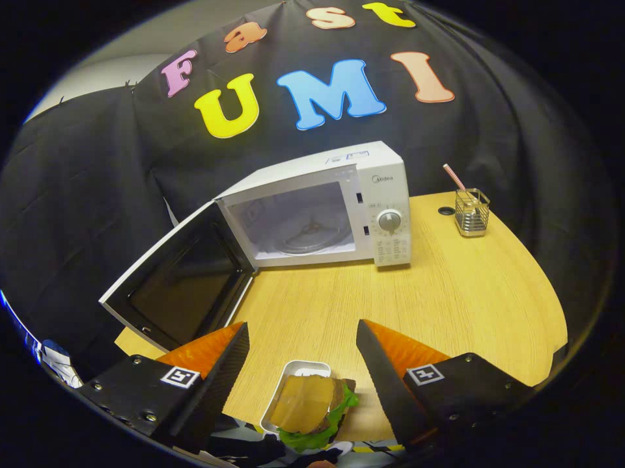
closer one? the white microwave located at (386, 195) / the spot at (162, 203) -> The white microwave located at (386, 195).
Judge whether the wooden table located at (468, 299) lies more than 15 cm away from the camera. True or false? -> True.
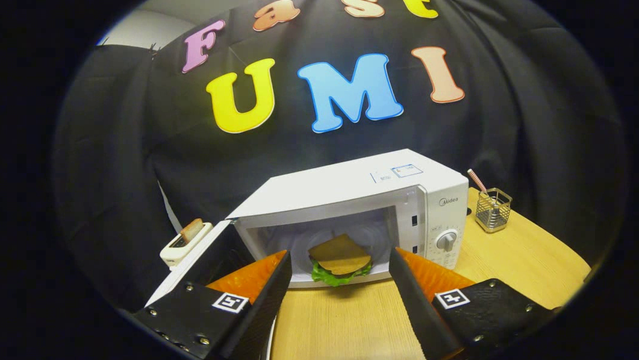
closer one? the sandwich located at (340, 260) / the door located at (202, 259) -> The door.
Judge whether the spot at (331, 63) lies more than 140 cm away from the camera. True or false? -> False.
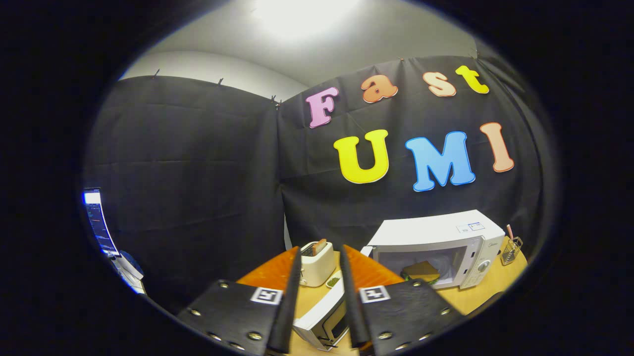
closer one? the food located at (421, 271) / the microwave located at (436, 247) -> The microwave.
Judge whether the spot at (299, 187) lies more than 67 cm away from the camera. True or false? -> True.
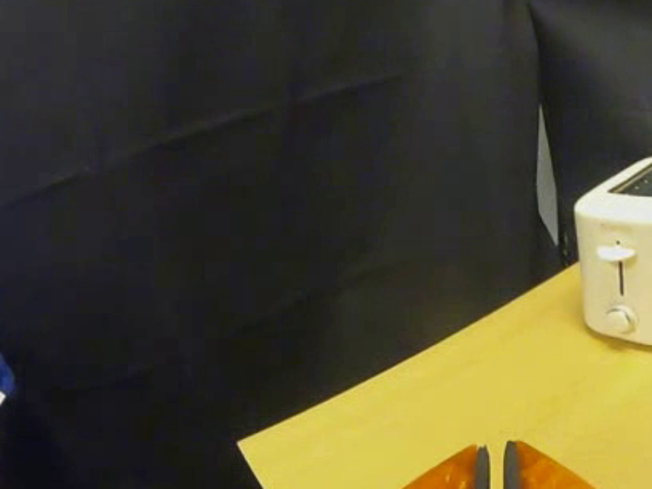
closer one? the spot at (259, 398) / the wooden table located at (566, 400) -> The wooden table located at (566, 400).
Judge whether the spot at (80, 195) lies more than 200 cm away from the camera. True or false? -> False.
